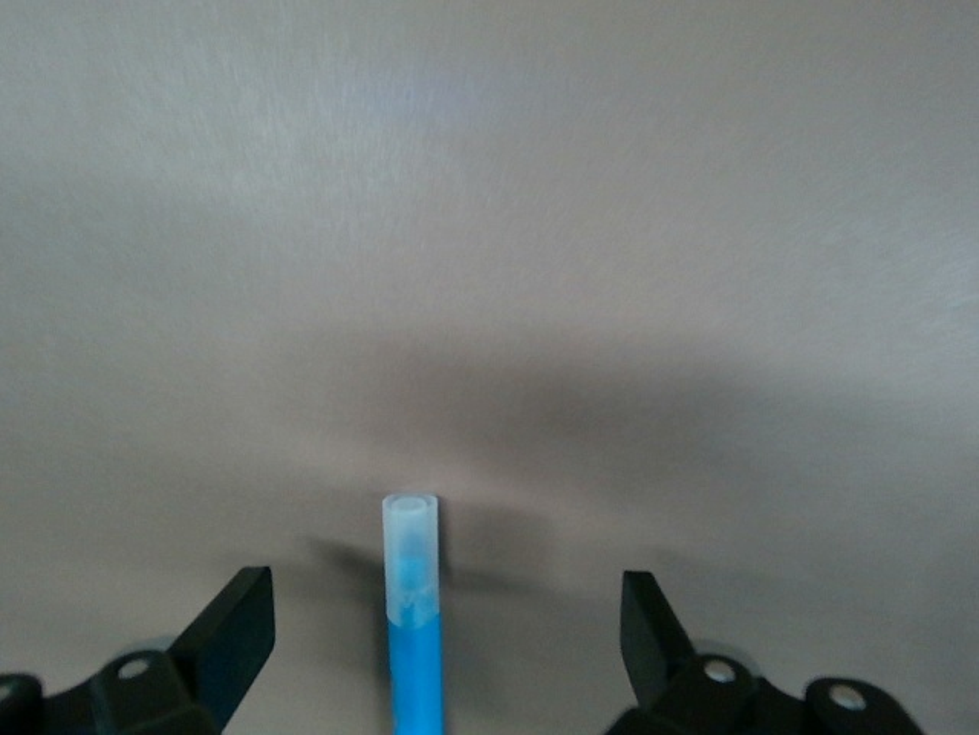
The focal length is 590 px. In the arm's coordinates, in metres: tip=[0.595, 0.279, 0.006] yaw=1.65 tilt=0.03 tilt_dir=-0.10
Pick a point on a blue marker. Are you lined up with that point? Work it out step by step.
Blue marker: at (413, 614)
Spot straight below the gripper: (456, 566)
Error right in the picture ≈ -0.012 m
Error up in the picture ≈ -0.009 m
Picture right, in the arm's axes = (cos(yaw), sin(yaw)) = (cos(1.65), sin(1.65)) = (-0.079, 0.997)
Picture up, in the arm's axes = (-sin(yaw), cos(yaw)) = (-0.997, -0.079)
Move = error right × picture right + error up × picture up = -0.012 × (-0.079, 0.997) + (-0.009) × (-0.997, -0.079) = (0.010, -0.011) m
New position = tip + move = (0.595, 0.279) + (0.010, -0.011) = (0.605, 0.268) m
Length of the move = √(0.010² + (-0.011)²) = 0.015 m
Lined up (within 0.02 m)? 0.015 < 0.02, so yes
